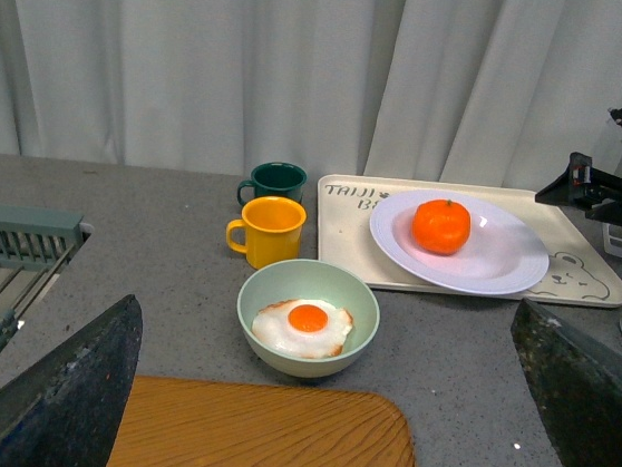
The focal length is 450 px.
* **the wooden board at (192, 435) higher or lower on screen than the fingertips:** lower
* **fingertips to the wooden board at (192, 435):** 30.0 cm
